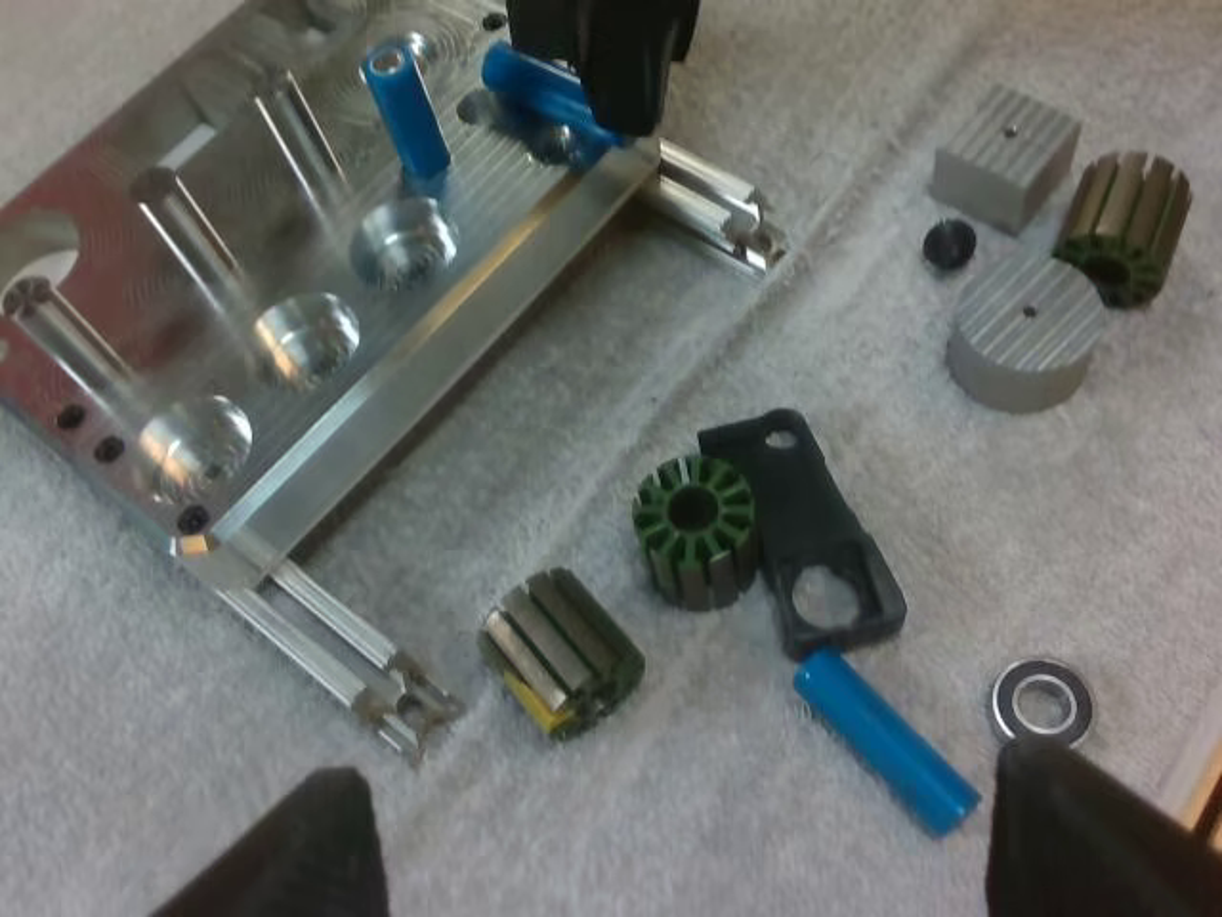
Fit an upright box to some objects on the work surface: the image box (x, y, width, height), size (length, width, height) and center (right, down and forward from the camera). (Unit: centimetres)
1. gray round block: [947, 250, 159, 163], [5.1, 4.6, 2.9], [14.8, -4.2, 41.7] cm
2. gray square block: [930, 86, 151, 149], [4.4, 4.1, 2.9], [15.5, -11.3, 45.5] cm
3. small black cap: [922, 220, 54, 51], [1.8, 1.5, 1.6], [12.9, -7.9, 44.8] cm

